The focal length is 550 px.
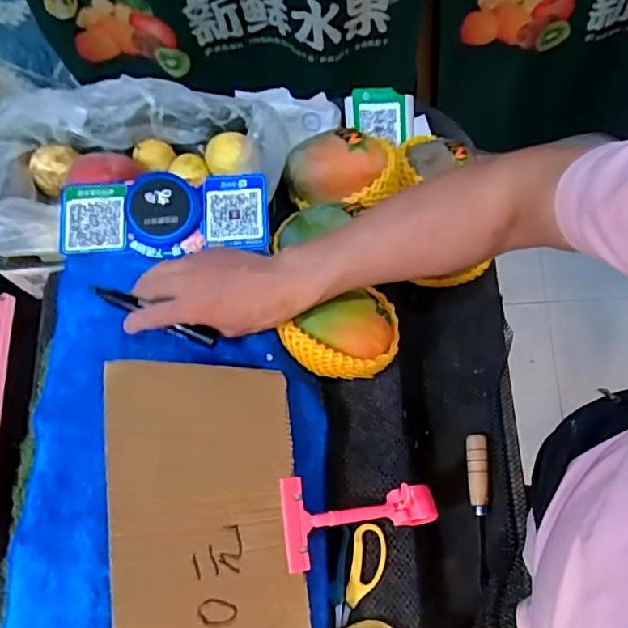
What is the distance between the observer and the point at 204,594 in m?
0.433

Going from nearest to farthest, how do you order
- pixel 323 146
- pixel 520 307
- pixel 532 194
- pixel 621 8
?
pixel 532 194
pixel 323 146
pixel 621 8
pixel 520 307

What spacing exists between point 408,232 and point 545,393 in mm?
1196

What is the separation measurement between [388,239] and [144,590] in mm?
341

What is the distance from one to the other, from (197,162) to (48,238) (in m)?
0.193

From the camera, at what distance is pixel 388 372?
0.623 metres

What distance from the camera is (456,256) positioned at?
48.3 cm

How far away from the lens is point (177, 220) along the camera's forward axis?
65.6 cm

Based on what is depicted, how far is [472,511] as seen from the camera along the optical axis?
0.607 metres

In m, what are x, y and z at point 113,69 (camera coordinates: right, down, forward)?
(-0.546, -0.682, 1.793)

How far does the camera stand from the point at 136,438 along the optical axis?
0.464 metres

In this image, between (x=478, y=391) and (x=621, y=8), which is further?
(x=621, y=8)

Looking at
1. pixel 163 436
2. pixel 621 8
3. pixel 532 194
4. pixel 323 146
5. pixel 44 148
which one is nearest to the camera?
pixel 532 194

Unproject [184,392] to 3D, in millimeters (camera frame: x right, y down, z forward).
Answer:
(-109, 73, 500)

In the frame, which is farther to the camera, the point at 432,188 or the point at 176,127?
the point at 176,127

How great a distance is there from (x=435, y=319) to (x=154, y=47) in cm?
128.1

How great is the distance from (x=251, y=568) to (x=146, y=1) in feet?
4.878

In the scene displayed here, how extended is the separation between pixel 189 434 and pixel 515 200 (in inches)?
13.26

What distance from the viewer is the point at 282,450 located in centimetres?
52.7

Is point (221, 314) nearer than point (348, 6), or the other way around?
point (221, 314)

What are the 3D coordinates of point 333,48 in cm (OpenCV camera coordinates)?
(6.6, -66.3, 150.1)

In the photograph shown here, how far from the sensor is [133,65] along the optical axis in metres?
1.785

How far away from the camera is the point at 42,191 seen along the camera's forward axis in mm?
770
